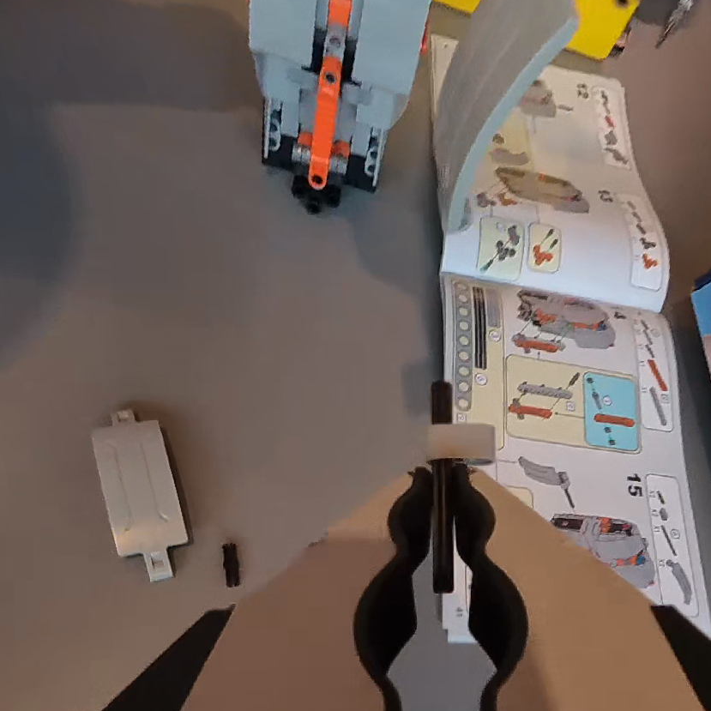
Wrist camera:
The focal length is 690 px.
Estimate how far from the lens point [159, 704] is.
Estimated at 7.7 cm.

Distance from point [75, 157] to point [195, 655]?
32.3 cm or so.

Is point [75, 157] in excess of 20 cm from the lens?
yep

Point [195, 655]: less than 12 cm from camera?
yep

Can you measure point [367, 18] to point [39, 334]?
~17.5 cm

